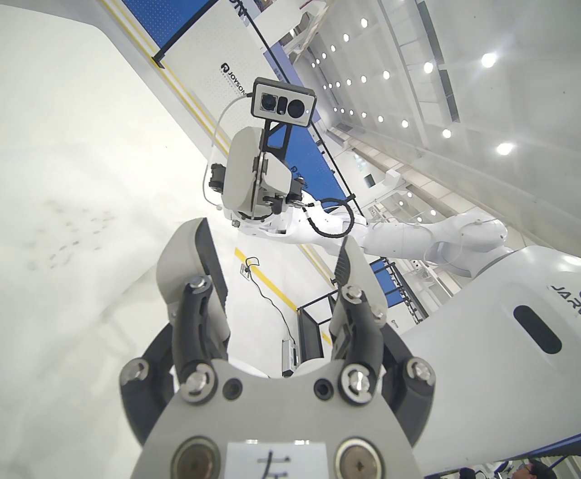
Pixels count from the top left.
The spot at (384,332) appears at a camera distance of 0.086 m.
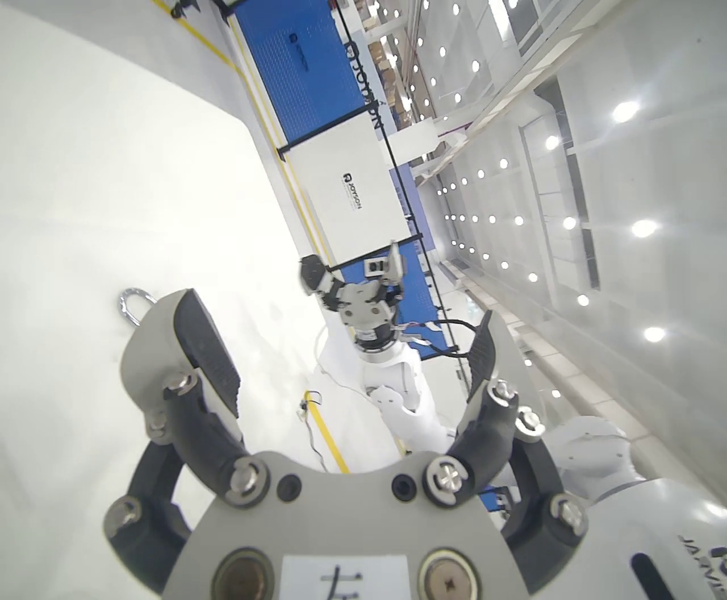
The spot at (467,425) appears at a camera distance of 0.078 m.
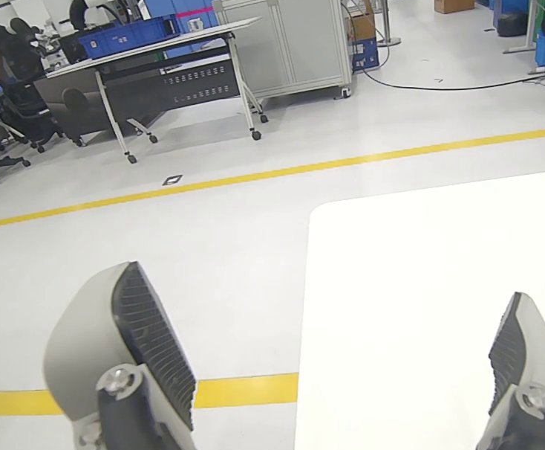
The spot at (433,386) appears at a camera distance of 0.264 m.
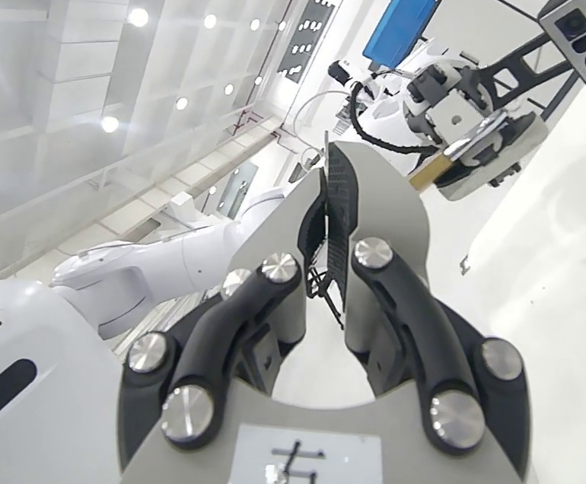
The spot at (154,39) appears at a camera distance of 3.844 m.
